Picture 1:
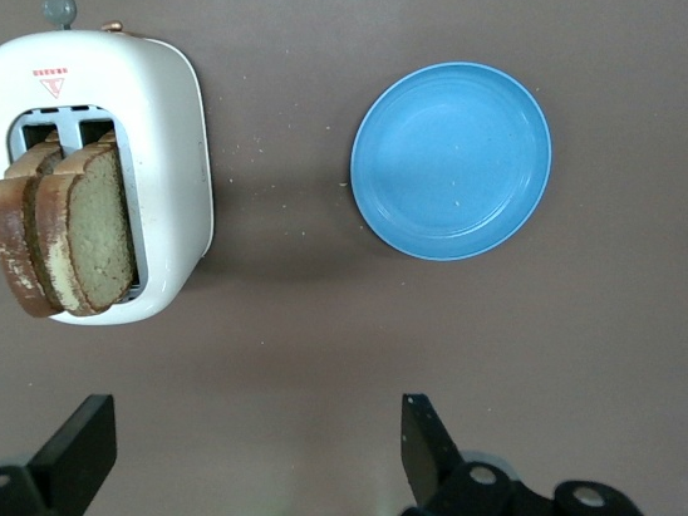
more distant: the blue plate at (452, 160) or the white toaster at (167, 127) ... The blue plate.
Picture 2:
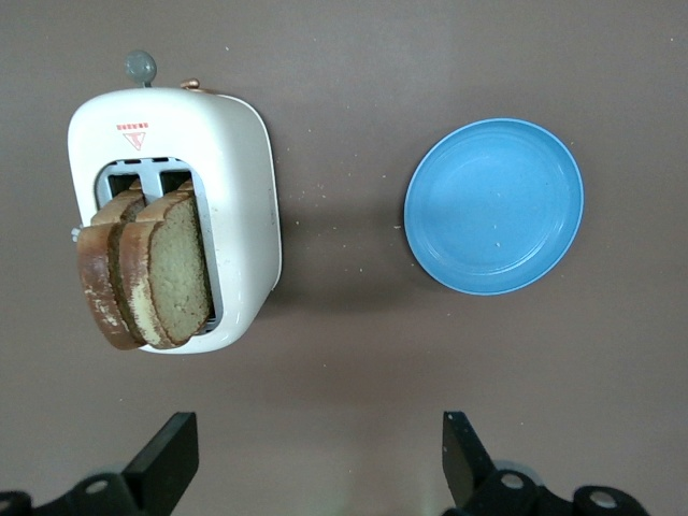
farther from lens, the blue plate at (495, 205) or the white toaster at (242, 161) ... The blue plate.
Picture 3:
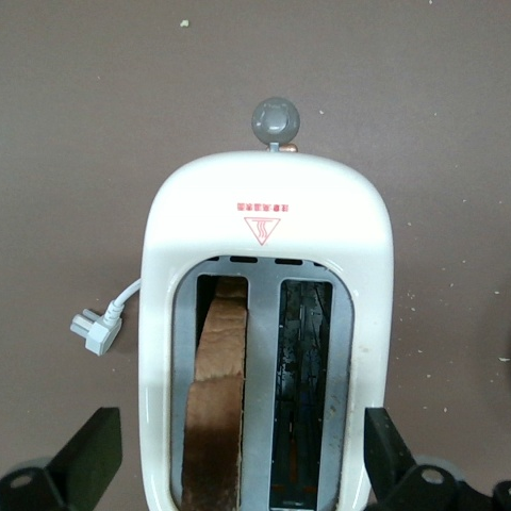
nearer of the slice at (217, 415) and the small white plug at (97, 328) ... The slice.
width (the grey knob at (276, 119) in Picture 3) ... 24 mm.
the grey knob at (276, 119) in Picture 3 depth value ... 203 mm.
